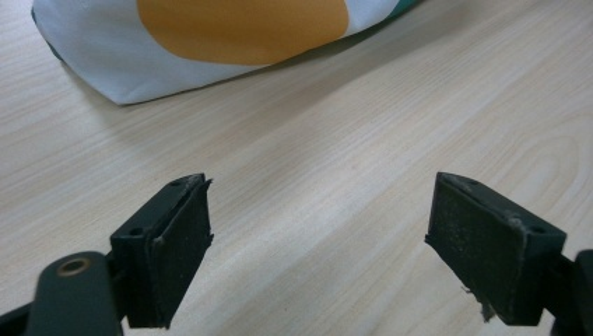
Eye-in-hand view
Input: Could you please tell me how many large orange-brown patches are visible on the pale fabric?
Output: There is one large orange-brown patch visible on the fabric.
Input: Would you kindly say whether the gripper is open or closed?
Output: The gripper is open.
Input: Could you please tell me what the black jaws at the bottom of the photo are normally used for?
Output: They are normally used for gripping and holding objects.
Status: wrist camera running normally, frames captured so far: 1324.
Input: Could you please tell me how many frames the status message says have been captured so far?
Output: The status message says 1324 frames have been captured so far.
Input: Estimate depth: point (218, 252).
Output: 0.133 meters
